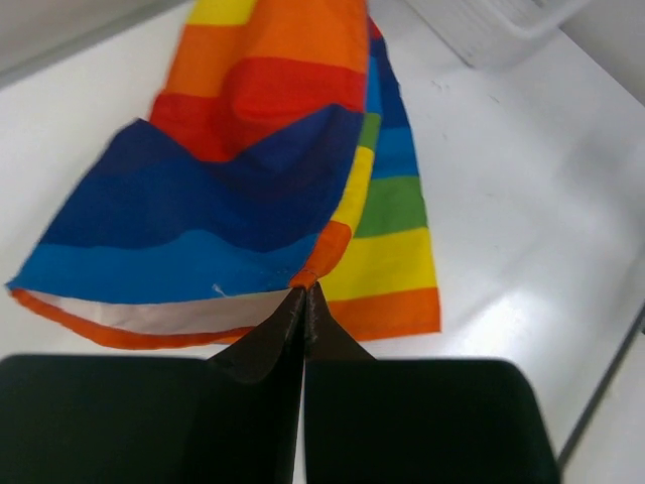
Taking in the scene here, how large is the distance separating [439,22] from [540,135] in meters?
0.221

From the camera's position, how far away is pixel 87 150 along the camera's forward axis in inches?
16.28

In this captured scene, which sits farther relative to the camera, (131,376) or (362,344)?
(362,344)

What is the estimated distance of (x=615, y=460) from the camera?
0.435 m

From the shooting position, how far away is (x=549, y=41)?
0.654m

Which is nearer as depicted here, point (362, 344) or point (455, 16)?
point (362, 344)

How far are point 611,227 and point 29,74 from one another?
75.2cm

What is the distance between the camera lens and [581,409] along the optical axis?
0.450 m

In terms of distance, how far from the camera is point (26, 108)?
41.3cm

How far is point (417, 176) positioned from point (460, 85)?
0.627 feet

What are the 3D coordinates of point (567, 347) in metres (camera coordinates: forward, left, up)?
(0.473, -0.296, -0.123)

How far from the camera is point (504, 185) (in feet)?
1.739

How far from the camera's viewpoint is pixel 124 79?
450 millimetres

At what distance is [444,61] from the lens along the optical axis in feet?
1.901

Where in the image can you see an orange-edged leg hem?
[328,243]

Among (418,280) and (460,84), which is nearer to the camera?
(418,280)

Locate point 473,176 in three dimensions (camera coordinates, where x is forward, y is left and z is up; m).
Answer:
(0.522, -0.199, 0.091)

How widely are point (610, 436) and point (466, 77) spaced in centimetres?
49.6
